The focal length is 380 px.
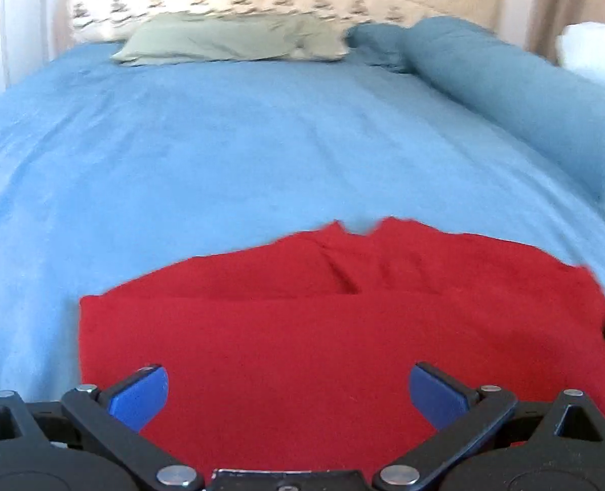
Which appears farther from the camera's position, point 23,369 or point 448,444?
point 23,369

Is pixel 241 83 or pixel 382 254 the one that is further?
pixel 241 83

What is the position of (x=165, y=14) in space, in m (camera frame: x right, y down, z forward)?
(-0.454, -0.803, 1.064)

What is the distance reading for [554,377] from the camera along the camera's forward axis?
216 millimetres

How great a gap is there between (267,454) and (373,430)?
0.188ft

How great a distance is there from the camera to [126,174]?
0.375 metres

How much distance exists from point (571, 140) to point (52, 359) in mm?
754

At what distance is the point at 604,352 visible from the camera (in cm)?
23.8

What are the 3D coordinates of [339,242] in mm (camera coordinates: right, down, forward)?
(31, -3, 311)

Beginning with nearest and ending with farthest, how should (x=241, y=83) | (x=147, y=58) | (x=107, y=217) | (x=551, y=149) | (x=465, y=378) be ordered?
(x=465, y=378) < (x=107, y=217) < (x=551, y=149) < (x=241, y=83) < (x=147, y=58)

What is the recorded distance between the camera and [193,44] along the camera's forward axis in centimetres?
96.1

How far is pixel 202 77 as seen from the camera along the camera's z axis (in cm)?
76.8

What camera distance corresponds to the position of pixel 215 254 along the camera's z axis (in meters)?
0.286

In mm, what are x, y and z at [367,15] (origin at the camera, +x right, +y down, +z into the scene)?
(273, -952, 1342)

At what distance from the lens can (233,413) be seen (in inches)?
6.96

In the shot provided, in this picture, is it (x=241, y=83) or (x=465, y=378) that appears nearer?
(x=465, y=378)

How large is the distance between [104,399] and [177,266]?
0.598ft

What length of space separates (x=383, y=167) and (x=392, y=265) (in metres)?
0.204

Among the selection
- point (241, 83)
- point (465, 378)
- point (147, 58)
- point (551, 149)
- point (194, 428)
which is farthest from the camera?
point (147, 58)

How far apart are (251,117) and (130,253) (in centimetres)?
35.2

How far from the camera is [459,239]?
1.107ft

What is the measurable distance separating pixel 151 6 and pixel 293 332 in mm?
1503

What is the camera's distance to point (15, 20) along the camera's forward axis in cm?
91.9
